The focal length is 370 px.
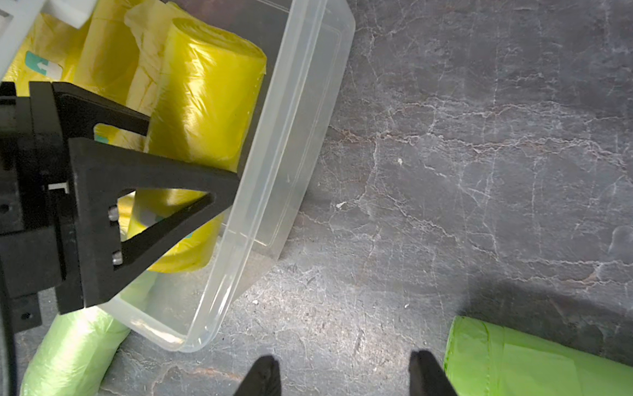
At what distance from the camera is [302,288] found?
0.867ft

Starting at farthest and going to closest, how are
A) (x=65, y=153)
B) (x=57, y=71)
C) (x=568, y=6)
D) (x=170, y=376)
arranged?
1. (x=170, y=376)
2. (x=57, y=71)
3. (x=568, y=6)
4. (x=65, y=153)

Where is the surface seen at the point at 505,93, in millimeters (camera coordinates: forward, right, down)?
(203, 110, -57)

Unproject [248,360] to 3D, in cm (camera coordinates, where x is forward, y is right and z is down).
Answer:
(28.7, -5.0, 11.2)

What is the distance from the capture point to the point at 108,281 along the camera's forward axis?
0.548 ft

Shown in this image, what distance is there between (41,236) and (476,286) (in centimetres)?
21.7

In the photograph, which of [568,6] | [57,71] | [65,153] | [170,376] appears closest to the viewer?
[65,153]

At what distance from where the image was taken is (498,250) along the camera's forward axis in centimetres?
21.3

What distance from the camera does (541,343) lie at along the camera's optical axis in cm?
18.7

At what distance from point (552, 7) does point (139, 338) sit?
0.371 m

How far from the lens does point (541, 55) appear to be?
0.638 ft

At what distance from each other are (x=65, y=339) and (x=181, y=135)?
0.656ft

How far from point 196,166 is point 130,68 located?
0.112 m

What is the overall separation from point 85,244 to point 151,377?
0.690 ft

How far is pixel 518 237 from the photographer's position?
209 millimetres

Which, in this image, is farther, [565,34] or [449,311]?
[449,311]

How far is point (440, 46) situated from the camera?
214 millimetres

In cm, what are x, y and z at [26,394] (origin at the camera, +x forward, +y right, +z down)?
(30.3, -21.8, 13.7)

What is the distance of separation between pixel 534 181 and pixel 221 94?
176 mm

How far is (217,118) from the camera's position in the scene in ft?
0.599

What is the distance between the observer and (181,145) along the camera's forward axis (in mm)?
185

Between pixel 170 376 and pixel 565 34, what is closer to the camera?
pixel 565 34

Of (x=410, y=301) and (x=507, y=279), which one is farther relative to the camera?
(x=410, y=301)
